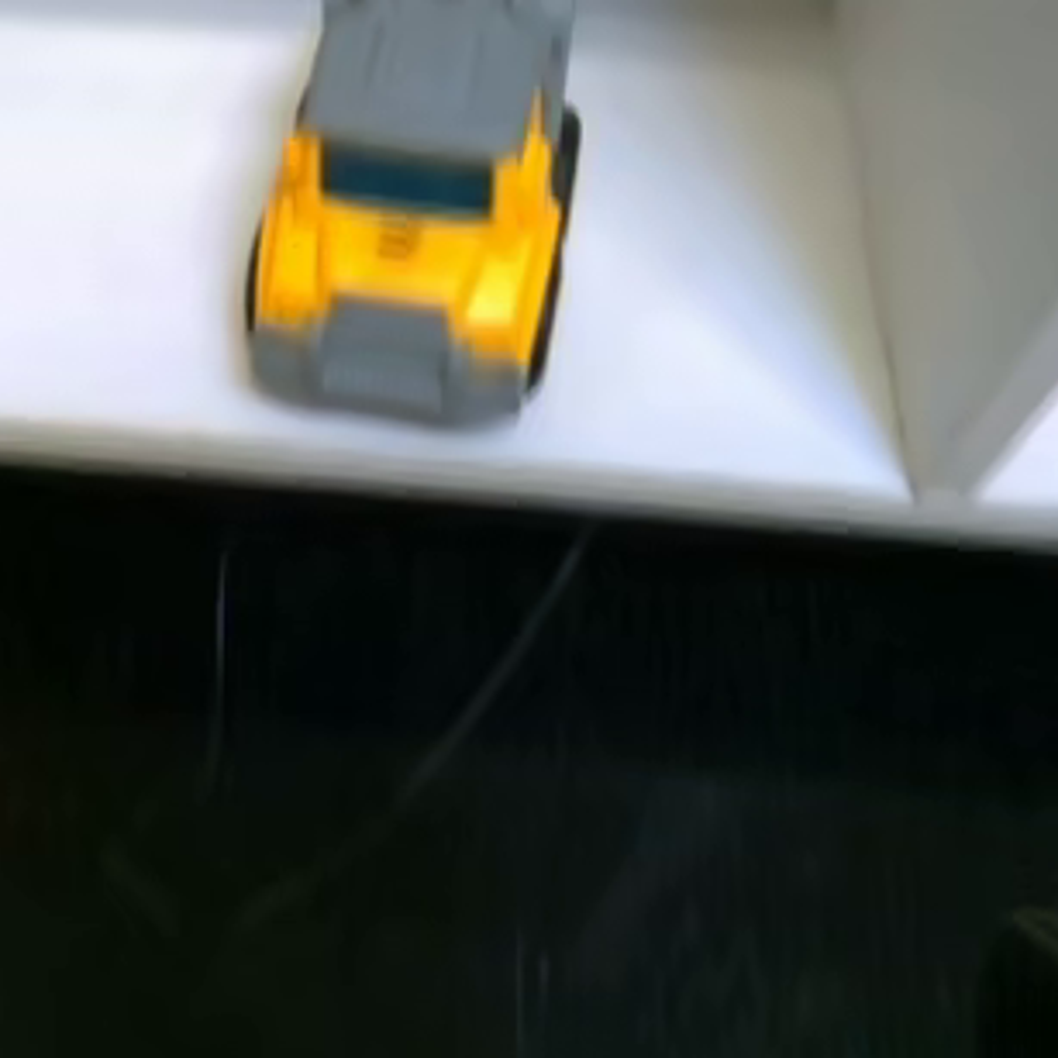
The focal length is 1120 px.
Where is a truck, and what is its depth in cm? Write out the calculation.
Position in the image: (401, 277)
Endpoints: (278, 180), (565, 222)
Size in pixels = √((565 − 278)² + (222 − 180)²) = 290 px
Actual size ≈ 5.6 cm
Distance from the camera = focal length × actual size / size in pixels = 1120 × 5.6 / 290 = 21.6 cm
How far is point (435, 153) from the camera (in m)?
0.194
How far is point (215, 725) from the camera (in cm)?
30.6
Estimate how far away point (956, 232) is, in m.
0.230
